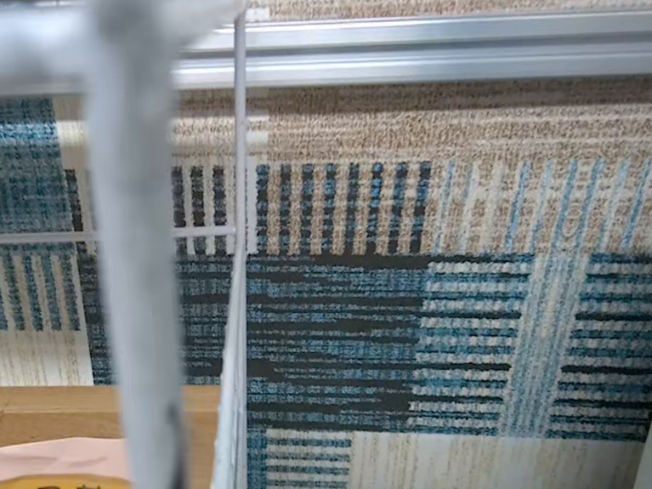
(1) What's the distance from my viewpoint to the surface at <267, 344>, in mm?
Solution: 440
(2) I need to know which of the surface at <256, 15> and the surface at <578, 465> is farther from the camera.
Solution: surface at <578, 465>
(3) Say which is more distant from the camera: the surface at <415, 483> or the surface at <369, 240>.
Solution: surface at <415, 483>
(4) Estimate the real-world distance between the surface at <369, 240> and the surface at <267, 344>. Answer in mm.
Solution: 106
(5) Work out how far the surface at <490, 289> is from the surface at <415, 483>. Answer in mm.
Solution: 168
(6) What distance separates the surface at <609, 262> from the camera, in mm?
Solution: 444
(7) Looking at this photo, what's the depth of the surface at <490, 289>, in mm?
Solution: 442
